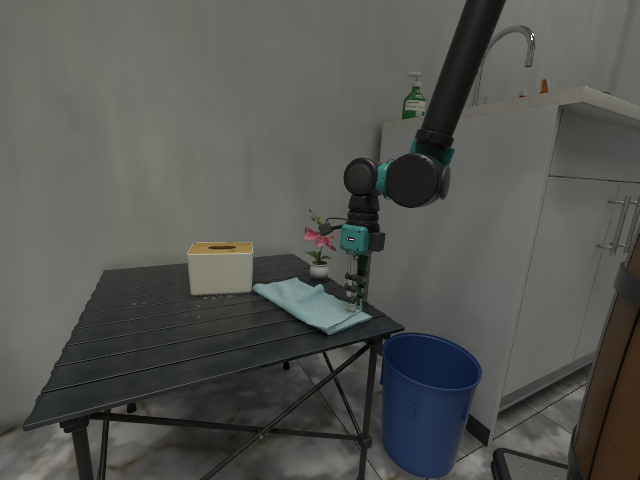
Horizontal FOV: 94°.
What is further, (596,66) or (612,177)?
(596,66)

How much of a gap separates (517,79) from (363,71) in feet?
3.026

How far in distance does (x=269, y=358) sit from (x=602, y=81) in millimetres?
2548

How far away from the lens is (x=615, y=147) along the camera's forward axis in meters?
0.792

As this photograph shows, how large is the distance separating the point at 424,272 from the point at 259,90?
0.782 meters

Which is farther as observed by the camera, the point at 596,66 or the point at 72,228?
the point at 596,66

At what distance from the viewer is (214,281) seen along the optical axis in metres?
0.684

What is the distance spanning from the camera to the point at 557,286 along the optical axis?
810 millimetres

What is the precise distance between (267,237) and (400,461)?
74.1cm

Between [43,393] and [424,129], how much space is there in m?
0.657

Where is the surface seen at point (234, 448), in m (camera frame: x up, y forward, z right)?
(-0.547, 0.782, -0.224)

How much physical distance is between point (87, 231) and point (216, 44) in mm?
624

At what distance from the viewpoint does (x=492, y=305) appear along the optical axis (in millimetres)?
785

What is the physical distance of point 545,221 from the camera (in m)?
0.708

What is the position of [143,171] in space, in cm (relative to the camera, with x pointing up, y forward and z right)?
(19.0, 82.5, -48.9)

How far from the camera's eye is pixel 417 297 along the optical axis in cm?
101.9

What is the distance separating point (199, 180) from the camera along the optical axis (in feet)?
2.940

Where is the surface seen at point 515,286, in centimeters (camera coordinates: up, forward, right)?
(-11.4, 73.0, 47.9)

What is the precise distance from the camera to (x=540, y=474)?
585 millimetres

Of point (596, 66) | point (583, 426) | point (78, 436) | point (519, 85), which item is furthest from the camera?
point (596, 66)

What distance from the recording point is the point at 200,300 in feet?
2.164

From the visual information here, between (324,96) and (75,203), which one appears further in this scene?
(324,96)

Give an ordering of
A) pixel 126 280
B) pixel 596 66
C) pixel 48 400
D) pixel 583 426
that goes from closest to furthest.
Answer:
pixel 48 400
pixel 583 426
pixel 126 280
pixel 596 66
